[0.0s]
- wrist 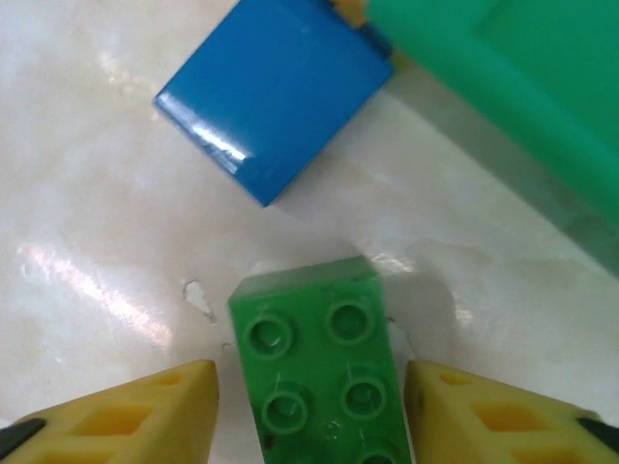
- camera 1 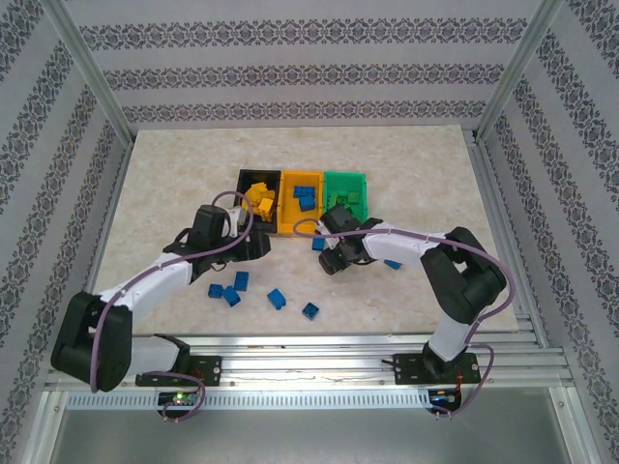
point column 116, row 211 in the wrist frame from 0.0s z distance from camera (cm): 9.4
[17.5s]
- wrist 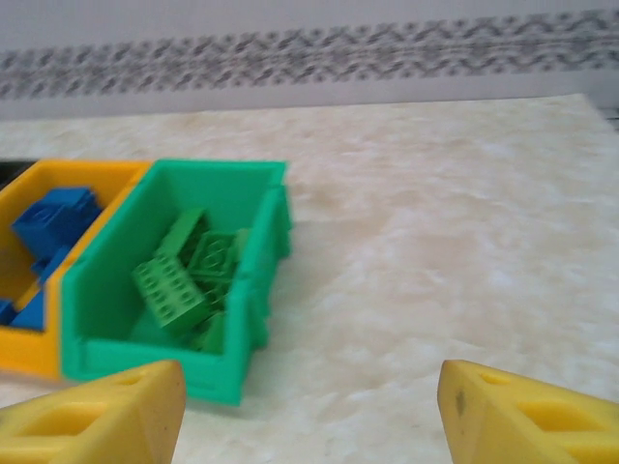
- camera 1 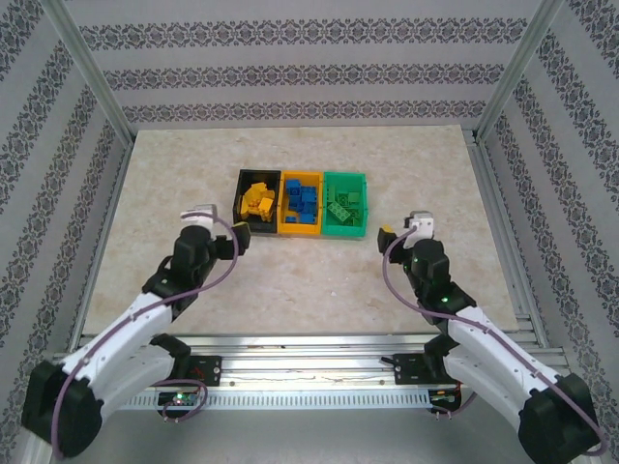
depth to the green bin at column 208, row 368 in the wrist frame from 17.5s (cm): 22.6
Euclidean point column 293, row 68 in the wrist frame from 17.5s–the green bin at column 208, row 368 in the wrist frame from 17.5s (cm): 43.3
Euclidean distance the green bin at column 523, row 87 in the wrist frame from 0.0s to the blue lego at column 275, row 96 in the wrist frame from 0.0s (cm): 4.3
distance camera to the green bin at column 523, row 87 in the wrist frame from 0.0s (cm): 5.5
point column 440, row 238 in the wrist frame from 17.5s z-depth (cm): 34.3
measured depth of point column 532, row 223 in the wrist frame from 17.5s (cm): 34.7
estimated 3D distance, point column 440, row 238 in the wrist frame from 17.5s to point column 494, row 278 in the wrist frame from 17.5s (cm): 5.8
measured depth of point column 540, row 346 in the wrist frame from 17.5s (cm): 26.0
